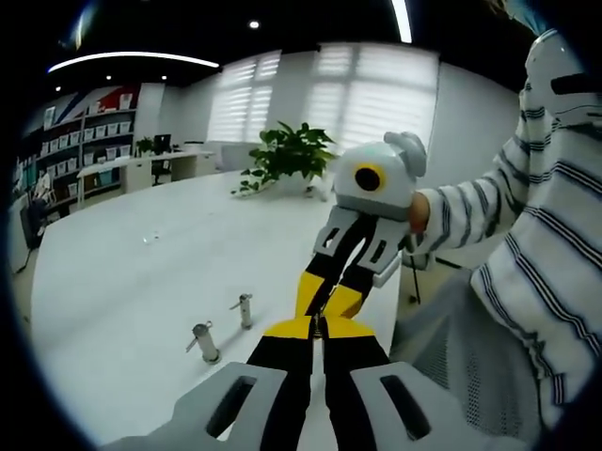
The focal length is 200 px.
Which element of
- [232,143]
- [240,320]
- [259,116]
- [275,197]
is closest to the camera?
[240,320]

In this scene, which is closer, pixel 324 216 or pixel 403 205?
pixel 403 205

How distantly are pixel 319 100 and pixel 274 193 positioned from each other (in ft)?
7.042

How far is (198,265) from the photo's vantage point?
1.197ft

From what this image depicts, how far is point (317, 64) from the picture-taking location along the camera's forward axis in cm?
216.4

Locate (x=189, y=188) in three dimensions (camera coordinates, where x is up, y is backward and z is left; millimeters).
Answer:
(205, -835, 623)

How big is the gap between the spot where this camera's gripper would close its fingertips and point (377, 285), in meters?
0.063

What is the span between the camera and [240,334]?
246mm

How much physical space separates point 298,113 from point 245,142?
1.129m

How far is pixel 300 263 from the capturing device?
1.472ft

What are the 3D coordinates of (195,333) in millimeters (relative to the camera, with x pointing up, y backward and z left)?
(-113, -167, 130)

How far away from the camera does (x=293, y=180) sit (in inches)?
39.42

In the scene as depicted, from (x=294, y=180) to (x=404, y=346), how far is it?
0.894 m

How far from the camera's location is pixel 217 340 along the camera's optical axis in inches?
8.86

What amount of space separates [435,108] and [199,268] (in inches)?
106.01

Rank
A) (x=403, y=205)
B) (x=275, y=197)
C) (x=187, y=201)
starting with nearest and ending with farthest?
1. (x=403, y=205)
2. (x=187, y=201)
3. (x=275, y=197)

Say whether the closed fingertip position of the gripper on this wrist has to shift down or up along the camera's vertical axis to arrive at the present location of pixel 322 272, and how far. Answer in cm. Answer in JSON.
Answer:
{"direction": "up", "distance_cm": 2.3}

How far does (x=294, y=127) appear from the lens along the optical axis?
2.618m

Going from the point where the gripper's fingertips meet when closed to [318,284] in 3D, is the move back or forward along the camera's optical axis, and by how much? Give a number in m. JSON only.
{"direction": "forward", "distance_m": 0.040}

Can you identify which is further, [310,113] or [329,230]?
[310,113]

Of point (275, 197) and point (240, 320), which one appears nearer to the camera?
point (240, 320)

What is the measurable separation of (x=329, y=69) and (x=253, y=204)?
102.24 inches

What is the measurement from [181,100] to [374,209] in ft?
20.141

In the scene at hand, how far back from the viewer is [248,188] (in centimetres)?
77.5

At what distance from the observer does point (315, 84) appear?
2286mm

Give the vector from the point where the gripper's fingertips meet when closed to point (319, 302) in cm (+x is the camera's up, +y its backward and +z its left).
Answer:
(0.2, -3.4, 0.0)

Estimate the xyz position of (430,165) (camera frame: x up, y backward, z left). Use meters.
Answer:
(0.770, -2.030, -1.395)
